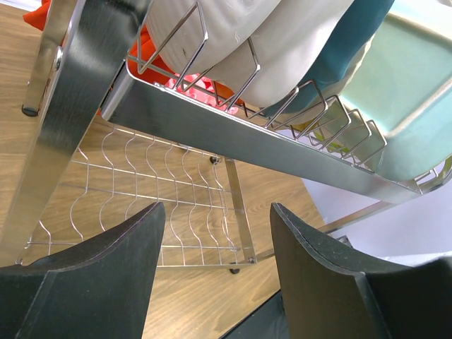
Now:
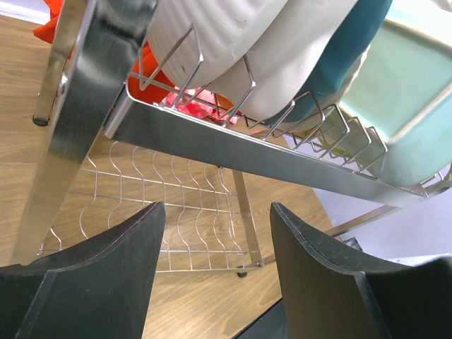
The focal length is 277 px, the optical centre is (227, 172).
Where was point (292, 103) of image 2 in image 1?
[296, 90]
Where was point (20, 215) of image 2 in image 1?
[7, 207]
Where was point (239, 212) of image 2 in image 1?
[233, 208]
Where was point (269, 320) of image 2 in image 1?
[261, 317]
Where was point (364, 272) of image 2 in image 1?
on the gripper
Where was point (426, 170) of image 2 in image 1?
[424, 165]
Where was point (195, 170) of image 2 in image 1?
[189, 165]
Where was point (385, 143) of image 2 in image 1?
[385, 137]
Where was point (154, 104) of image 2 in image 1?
[155, 84]
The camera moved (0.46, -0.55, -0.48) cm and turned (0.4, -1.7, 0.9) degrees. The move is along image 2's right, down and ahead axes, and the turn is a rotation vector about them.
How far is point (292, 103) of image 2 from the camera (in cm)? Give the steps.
Match in image 1: (296, 90)
Lens distortion: small
Corrected for the turn = (296, 90) rotated by (-0.4, 1.7, -0.9) degrees = (303, 90)
Parallax in y = 90 - 103 = -13 px
Pixels from centre = 90 - 172 = -82 px
Depth = (focal length · move down - pixels from centre · move ahead) / parallax = (277 · (-0.55) - (-82) · (-0.48)) / (-13) = (-152.35 - 39.36) / (-13) = -191.71 / (-13) = 14.7 cm
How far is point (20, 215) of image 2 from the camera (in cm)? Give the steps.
Match in image 1: (7, 207)
Lens distortion: small
Corrected for the turn = (7, 207) rotated by (-0.4, 1.7, -0.9) degrees = (20, 211)
Parallax in y = 211 - 215 = -4 px, too small to triangulate
Depth by eye ≈ 38.2 cm
